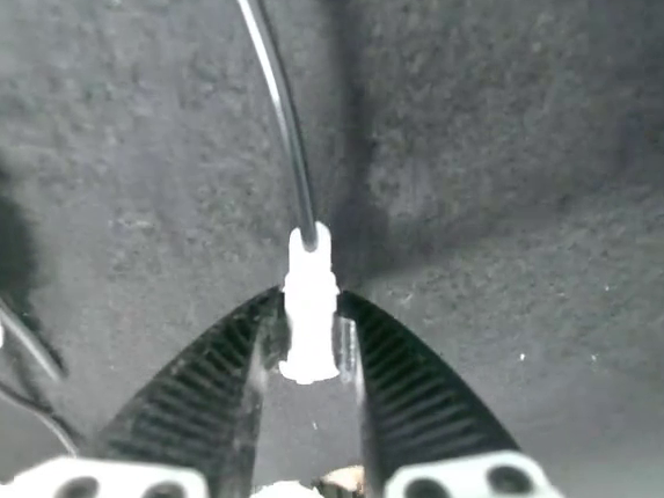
[request] Which one's nearer, the small white two-prong plug near (311, 327) or the spot at pixel (246, 432)?
(1) the small white two-prong plug near (311, 327)
(2) the spot at pixel (246, 432)
[reply] (2) the spot at pixel (246, 432)
[request] How far does the spot at pixel (381, 12) lie from the point of view of this shot?
(1) 1.4 inches
(2) 3.0 inches
[reply] (2) 3.0 inches
[request] Distance of the spot at pixel (246, 432) relative to the small white two-prong plug near (311, 327)?
(1) 1.4 inches
(2) 0.9 inches
[reply] (1) 1.4 inches
[request] Tell me if the spot at pixel (257, 74) is nearer to the camera than 5.4 inches.
(1) No
(2) Yes
[reply] (2) Yes
[request] Checking: how far is the spot at pixel (381, 12) from the spot at pixel (313, 313)?
(1) 5.8 inches
(2) 1.3 inches
(3) 2.7 inches
(4) 0.6 inches
[reply] (3) 2.7 inches
[request] Between the spot at pixel (556, 205) and the spot at pixel (528, 129), how far is it?
(1) 0.1 inches
(2) 0.8 inches
(3) 0.4 inches
(4) 0.2 inches
[reply] (2) 0.8 inches
[request] distance from camera to the spot at pixel (556, 205)?
(1) 4.1 inches
(2) 8.9 inches
[reply] (1) 4.1 inches
